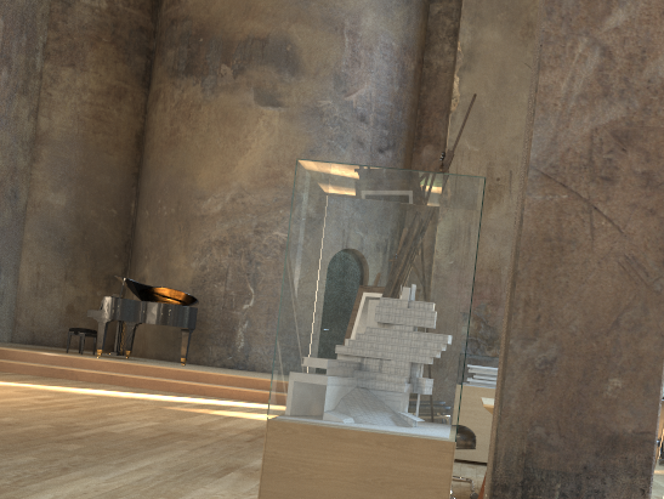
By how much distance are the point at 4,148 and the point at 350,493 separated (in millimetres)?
15682

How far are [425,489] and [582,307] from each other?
124 cm

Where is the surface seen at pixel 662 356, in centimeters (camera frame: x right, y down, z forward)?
(128, 41, 407)

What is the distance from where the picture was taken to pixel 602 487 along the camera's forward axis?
4.04 metres

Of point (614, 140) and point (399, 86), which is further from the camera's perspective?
point (399, 86)

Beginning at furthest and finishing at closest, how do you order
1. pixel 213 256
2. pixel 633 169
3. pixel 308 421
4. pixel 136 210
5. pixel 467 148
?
pixel 308 421
pixel 136 210
pixel 213 256
pixel 467 148
pixel 633 169

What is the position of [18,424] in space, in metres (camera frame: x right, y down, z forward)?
(-2.62, 1.47, 8.95)

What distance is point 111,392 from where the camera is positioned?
13.9 m

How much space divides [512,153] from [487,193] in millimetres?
494

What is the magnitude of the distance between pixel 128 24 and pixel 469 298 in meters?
40.6

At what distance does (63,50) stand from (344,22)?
4960mm

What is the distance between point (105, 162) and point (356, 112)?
4692 millimetres

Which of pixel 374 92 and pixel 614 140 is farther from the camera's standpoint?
pixel 374 92

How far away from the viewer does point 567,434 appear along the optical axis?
4.08m

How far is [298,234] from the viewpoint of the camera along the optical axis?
45.9m

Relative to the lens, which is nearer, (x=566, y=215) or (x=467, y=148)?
(x=566, y=215)

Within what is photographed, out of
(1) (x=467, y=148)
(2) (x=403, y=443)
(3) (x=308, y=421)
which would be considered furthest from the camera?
(3) (x=308, y=421)

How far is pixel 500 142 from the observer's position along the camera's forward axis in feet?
36.8

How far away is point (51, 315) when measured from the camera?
18943mm

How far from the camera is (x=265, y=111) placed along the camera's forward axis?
1824 centimetres

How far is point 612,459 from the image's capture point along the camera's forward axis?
4.05 metres

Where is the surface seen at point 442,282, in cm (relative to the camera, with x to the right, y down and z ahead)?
(601, 180, 5775)

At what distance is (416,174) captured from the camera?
46647 millimetres
